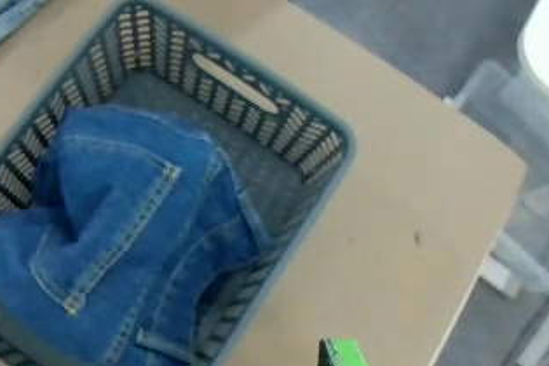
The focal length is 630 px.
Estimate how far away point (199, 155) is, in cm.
47.2
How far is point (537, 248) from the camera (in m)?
1.55
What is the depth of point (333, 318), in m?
0.57
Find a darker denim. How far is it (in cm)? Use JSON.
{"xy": [142, 213], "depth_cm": 42.1}
